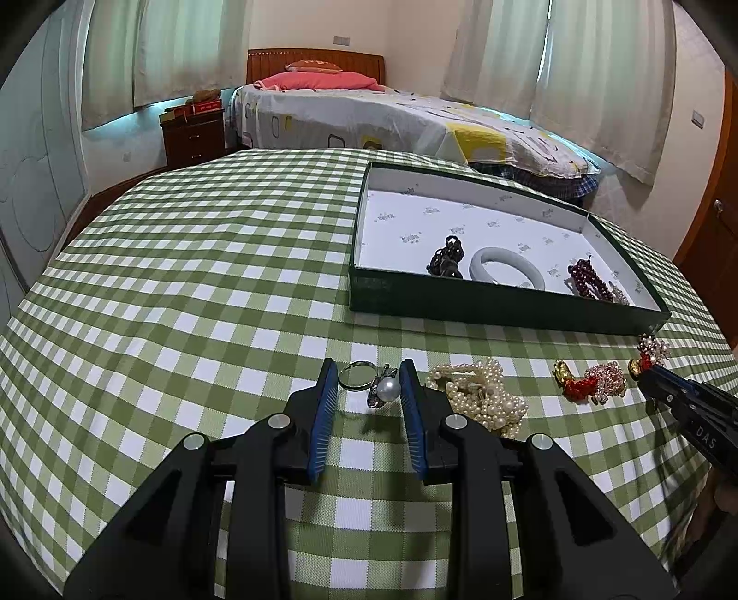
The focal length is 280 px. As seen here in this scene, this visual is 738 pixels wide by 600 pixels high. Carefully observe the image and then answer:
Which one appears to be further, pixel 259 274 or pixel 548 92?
pixel 548 92

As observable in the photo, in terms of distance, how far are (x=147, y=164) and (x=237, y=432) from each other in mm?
2504

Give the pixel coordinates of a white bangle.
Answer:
(506, 273)

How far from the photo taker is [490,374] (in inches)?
5.23

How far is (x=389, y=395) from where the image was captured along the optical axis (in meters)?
0.118

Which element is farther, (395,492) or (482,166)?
(482,166)

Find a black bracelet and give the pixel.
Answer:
(446, 258)

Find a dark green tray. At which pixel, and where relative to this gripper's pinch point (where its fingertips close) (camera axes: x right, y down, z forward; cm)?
(461, 302), offset (5.7, -3.2, 3.9)

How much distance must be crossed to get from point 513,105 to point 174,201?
6.558 ft

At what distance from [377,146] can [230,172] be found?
43.0 centimetres

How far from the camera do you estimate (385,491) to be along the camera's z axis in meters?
0.103

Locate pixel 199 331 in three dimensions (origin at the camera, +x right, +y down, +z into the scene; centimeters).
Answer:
(-10.6, 2.1, 15.3)

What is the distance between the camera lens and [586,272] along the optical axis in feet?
0.764

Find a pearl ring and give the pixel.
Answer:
(385,389)

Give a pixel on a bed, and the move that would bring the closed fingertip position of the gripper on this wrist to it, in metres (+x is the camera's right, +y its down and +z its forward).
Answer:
[392,116], offset (0.056, -0.475, 0.457)

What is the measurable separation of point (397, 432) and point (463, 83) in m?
2.339

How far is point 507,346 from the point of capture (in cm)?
17.0

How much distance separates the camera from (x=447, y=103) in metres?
1.563

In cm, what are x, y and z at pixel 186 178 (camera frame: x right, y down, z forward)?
(-28.3, -18.5, 34.5)

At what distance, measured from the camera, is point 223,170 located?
14.45 inches

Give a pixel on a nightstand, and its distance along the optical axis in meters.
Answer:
(193, 133), 1.426 meters

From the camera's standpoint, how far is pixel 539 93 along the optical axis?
1223 millimetres

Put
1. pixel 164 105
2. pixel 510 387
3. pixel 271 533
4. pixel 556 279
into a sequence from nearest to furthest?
1. pixel 271 533
2. pixel 510 387
3. pixel 556 279
4. pixel 164 105
